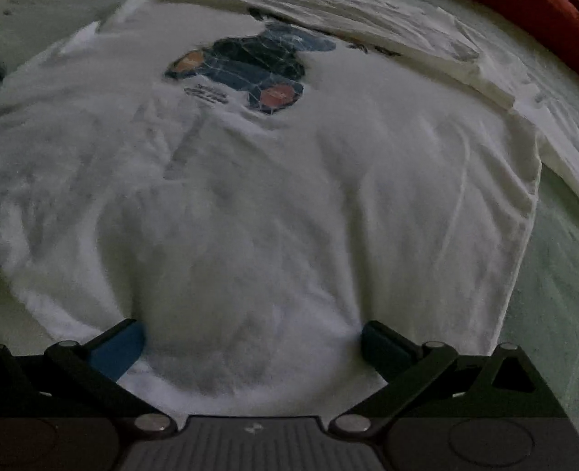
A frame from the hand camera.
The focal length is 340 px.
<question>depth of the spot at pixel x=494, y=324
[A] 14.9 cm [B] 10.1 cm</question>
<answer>A</answer>
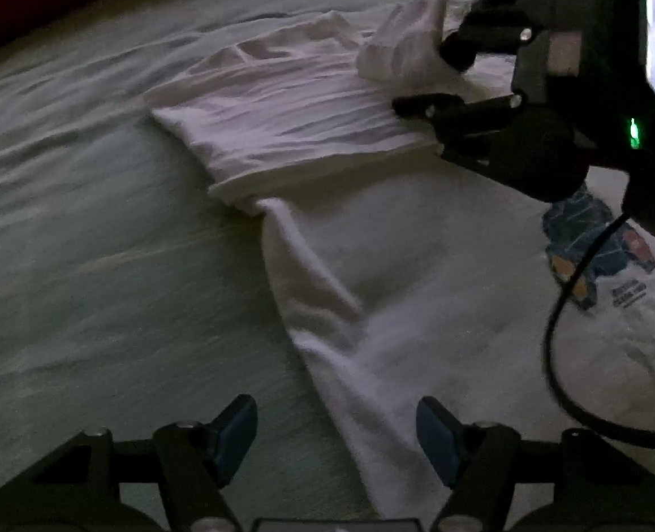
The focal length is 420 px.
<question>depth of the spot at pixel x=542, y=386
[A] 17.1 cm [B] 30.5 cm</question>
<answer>A</answer>
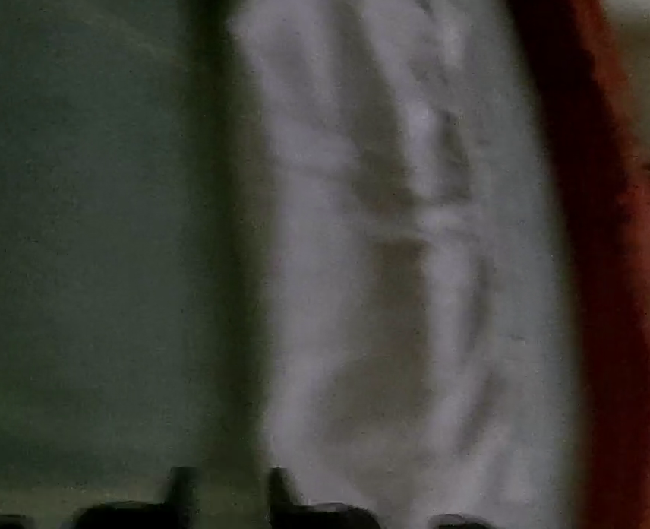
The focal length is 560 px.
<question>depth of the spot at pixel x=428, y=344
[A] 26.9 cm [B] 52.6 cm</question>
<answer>A</answer>
